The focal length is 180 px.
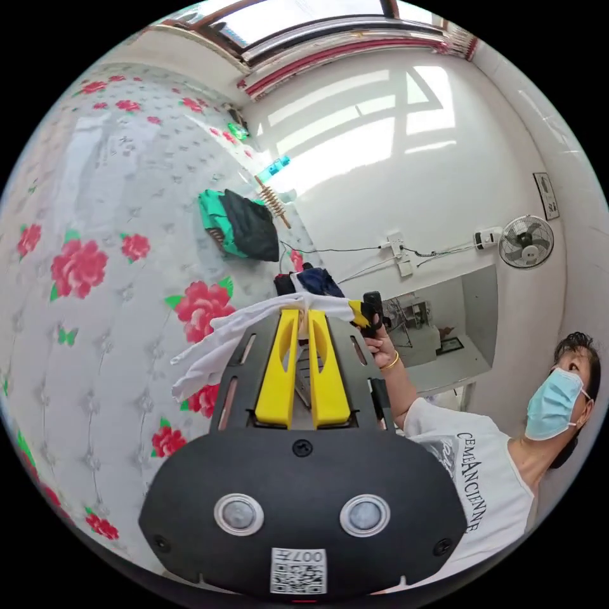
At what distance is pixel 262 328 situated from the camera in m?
0.10

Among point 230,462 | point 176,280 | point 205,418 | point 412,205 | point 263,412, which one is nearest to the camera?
point 230,462

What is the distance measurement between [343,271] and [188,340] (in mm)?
1081

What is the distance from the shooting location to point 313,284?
0.66 metres

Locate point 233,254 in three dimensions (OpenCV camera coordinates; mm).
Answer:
(-256, -191, 568)

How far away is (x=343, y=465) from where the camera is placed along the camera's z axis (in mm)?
41

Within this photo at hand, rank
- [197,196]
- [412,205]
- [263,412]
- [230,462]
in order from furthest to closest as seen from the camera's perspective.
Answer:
[412,205] → [197,196] → [263,412] → [230,462]

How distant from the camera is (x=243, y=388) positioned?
0.223 ft

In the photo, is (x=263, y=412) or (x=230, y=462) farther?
(x=263, y=412)

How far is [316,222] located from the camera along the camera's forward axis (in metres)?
1.16

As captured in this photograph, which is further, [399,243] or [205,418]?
[399,243]

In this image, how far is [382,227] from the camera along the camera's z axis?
1035 mm

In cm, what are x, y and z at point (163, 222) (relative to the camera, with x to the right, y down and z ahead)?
(-38.1, -23.0, 34.6)

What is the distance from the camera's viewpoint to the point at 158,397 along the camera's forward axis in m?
0.24

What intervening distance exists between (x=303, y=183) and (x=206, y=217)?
0.90 meters

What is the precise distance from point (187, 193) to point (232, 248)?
26.3 cm

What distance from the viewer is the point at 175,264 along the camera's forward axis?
365 millimetres

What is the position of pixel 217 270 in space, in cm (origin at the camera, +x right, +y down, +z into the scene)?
(-27.0, -11.9, 49.2)

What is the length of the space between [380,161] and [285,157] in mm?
617

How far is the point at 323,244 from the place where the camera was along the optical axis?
1.20 meters

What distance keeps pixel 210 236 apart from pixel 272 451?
610 mm

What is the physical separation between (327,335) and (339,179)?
1280 mm

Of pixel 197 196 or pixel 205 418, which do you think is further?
pixel 197 196
